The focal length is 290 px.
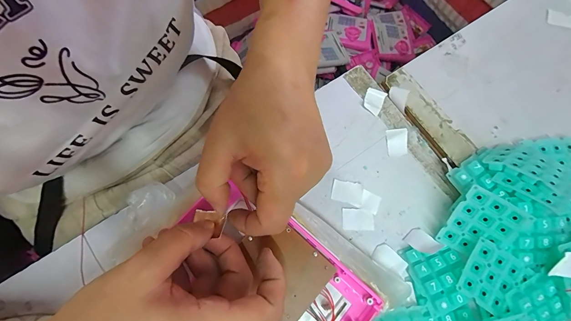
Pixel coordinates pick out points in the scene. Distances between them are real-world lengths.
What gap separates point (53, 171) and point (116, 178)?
0.343ft

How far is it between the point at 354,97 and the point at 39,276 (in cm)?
35.3

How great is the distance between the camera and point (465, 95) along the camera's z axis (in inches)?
12.14

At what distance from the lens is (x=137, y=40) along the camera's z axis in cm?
20.6

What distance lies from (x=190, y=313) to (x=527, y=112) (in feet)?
1.200

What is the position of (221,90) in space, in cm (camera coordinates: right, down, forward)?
(-8.7, -9.5, 39.2)

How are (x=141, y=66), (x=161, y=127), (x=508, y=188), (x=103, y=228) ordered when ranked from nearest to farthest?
(x=141, y=66), (x=508, y=188), (x=103, y=228), (x=161, y=127)

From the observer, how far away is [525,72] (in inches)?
12.39

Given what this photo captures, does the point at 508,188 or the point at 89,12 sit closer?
the point at 89,12

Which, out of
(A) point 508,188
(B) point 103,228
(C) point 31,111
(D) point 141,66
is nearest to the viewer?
(C) point 31,111

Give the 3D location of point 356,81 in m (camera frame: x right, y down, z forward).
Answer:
(0.079, -0.088, 0.322)

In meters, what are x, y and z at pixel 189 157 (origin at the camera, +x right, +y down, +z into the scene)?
(-0.120, -0.004, 0.361)

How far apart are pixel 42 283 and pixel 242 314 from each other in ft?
0.733

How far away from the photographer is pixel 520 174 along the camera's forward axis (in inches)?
9.76

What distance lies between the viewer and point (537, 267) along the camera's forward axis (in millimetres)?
247

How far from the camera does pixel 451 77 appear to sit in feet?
1.038

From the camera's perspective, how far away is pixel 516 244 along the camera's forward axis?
24.8 cm

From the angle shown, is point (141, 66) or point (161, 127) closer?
point (141, 66)

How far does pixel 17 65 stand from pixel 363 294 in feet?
0.867

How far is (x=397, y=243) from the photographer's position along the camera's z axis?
27.5cm

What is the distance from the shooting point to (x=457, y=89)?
311mm

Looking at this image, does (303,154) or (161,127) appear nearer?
(303,154)

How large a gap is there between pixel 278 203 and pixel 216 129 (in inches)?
2.38
